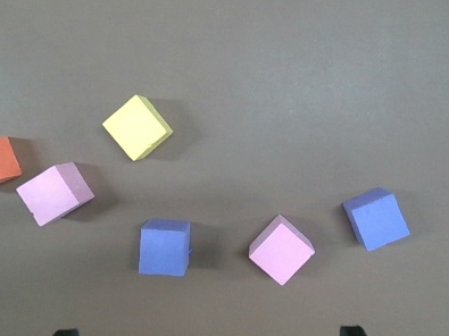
For a vector drawn from the yellow foam cube located at (x=138, y=126) to the pink block located at (x=281, y=250) in image coordinates, does its horizontal component point right or left?
A: left
B: right
B
A caption banner slides in from one edge of the photo. From which edge, top or bottom, must it come to cover the yellow foam cube located at (x=138, y=126) before the pink block located at (x=281, y=250)?
A: bottom
B: top
B
If you swept your gaze across the photo from one side edge to the other, which edge, right or left, should you start from to reach the yellow foam cube located at (x=138, y=126) as early as possible?
A: right
B: left
B
If the camera were rotated 180 degrees about its viewing axis, would the pink block located at (x=281, y=250) appear to the left of the gripper?
A: yes
B: no
A
